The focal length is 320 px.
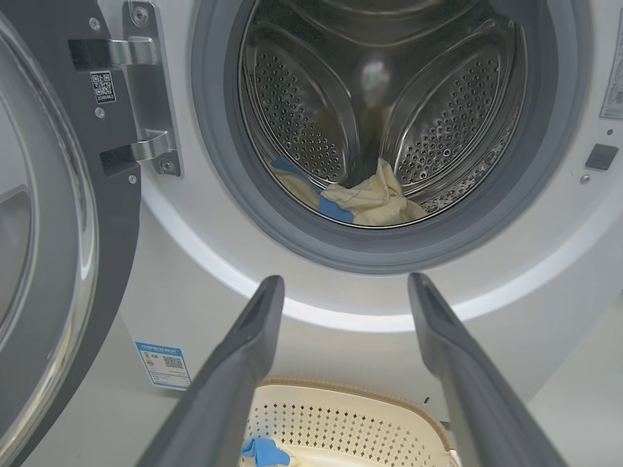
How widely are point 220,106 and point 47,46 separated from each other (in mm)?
125

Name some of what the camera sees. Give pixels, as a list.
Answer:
- steel drum (444, 130)

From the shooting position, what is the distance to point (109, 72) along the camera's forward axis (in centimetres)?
24.7

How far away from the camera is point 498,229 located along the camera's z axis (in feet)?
0.946

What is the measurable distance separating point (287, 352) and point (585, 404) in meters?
0.658

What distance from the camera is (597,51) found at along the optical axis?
19.8 centimetres

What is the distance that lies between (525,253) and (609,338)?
76.3cm

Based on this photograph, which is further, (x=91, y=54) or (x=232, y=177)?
(x=232, y=177)

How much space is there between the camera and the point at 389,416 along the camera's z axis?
378mm

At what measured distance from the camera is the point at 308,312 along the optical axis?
357mm

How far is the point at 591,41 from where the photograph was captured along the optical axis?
7.70 inches

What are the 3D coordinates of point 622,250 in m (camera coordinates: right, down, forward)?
(0.301, 0.016, 0.271)

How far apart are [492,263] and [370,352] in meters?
0.176

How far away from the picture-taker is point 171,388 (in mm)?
498

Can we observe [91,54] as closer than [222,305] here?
Yes

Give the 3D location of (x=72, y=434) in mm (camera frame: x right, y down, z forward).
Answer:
(-350, 294, 462)

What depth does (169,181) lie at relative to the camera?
1.120 feet
